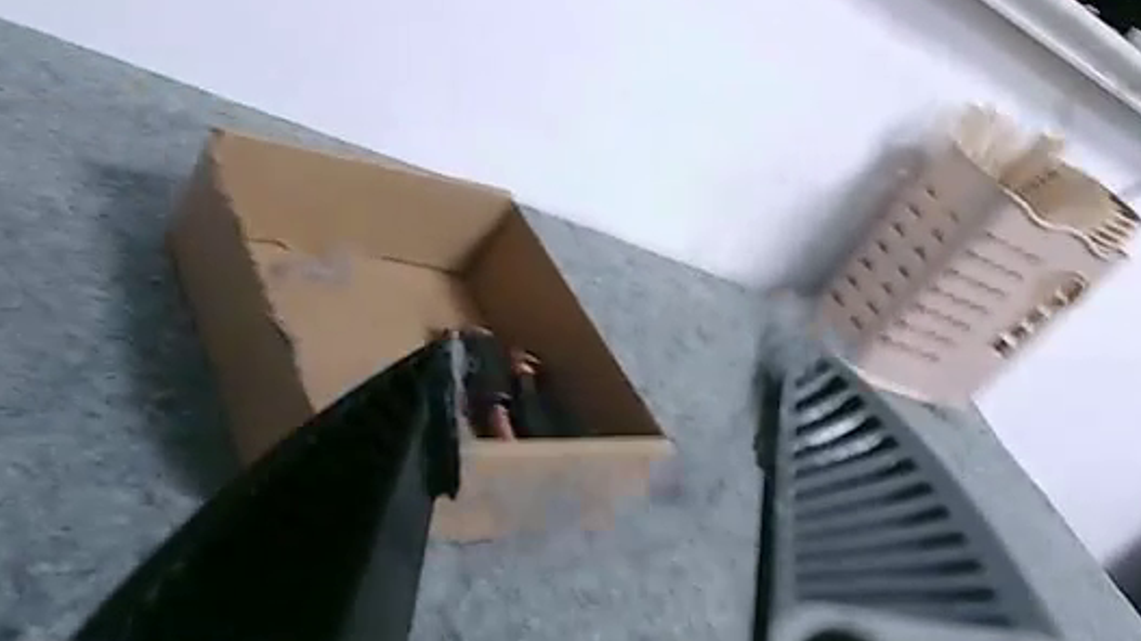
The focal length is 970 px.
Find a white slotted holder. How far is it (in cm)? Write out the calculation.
Location: (975, 250)
Edge pixels: (889, 189), (1039, 333)
Span in pixels = √((1039 - 889)² + (333 - 189)²) = 208 px
Real span ≈ 14.8 cm
Distance = focal length · real span / span in pixels = 970 · 14.8 / 208 = 69.0 cm
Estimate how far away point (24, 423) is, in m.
0.287
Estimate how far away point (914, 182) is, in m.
0.687
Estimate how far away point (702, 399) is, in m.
0.544
